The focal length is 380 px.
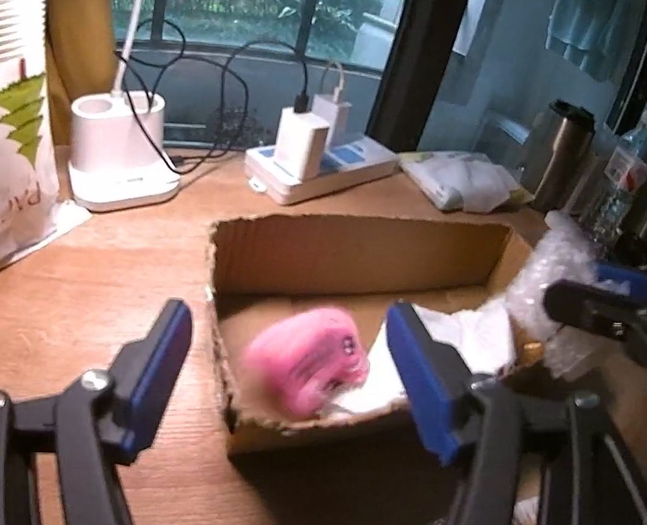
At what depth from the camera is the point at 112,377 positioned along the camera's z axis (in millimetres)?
75

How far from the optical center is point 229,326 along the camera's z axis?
0.773 ft

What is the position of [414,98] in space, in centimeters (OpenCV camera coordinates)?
(14.7, -24.8, 53.2)

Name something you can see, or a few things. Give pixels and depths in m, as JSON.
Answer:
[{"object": "wad", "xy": [555, 268], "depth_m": 0.144}, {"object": "power strip", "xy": [324, 167], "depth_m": 0.385}, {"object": "box", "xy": [349, 247], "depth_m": 0.264}, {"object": "lit desk lamp", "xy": [120, 152], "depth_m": 0.289}]

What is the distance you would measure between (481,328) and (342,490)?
0.12 metres

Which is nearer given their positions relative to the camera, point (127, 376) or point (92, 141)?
point (127, 376)

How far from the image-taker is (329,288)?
0.28 meters

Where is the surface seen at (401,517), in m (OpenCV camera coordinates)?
(0.047, 0.146, 0.174)

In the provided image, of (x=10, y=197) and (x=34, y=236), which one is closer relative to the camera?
(x=10, y=197)

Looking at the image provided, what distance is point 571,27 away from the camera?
4.285 feet

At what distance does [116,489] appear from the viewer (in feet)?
0.17

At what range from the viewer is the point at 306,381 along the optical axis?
0.19 m

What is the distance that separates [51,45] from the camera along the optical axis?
243 millimetres

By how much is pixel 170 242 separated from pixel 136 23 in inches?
7.74

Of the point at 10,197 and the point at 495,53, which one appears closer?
the point at 10,197

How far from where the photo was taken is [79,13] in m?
0.22

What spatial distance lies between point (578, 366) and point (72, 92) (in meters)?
0.45

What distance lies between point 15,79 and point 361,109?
0.54m
